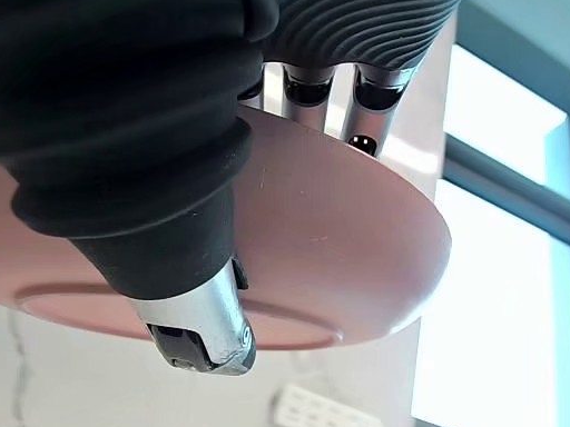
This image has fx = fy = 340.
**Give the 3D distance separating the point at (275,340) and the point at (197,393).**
Approx. 39.8 centimeters.

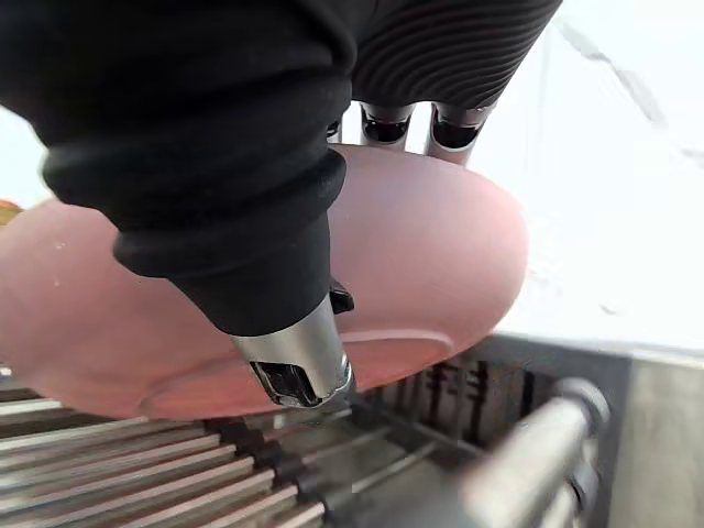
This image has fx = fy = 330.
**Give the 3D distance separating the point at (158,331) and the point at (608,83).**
Approx. 45.6 centimeters.

